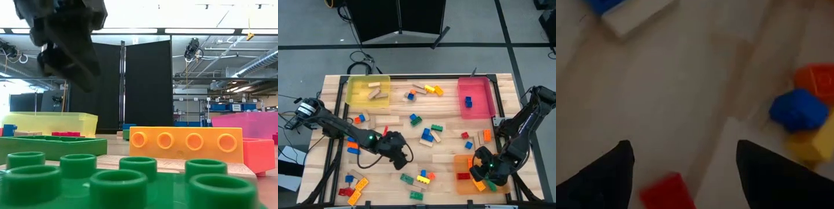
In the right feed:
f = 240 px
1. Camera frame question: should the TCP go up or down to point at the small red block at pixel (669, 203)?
Down.
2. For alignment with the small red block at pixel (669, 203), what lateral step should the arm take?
0.7 cm left.
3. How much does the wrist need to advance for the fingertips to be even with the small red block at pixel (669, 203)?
4.1 cm.
